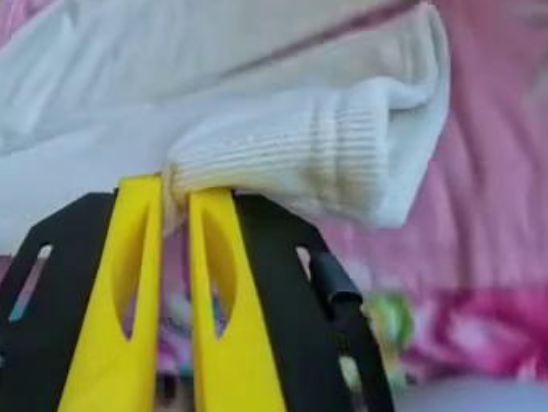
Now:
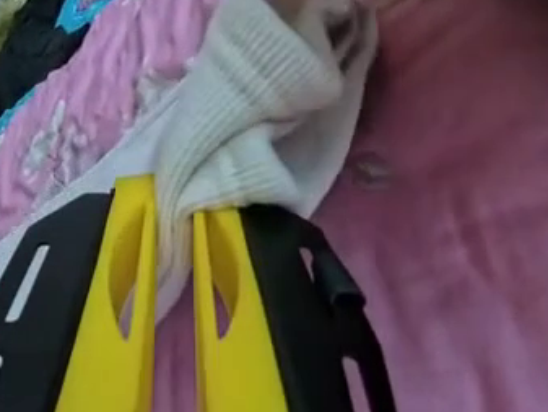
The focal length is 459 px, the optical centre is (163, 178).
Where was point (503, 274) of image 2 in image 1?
[464, 8]
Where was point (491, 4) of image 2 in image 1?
out of view
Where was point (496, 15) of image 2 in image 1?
out of view
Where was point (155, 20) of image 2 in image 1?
out of view
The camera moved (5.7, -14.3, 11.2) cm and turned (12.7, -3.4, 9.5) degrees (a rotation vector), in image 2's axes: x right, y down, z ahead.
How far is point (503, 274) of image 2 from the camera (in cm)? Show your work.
In image 1: (464, 8)
Lens distortion: too large to triangulate
Depth by eye: about 18.4 cm
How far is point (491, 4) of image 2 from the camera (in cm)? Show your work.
In image 1: out of view, so can't triangulate
Depth by eye: about 23.1 cm
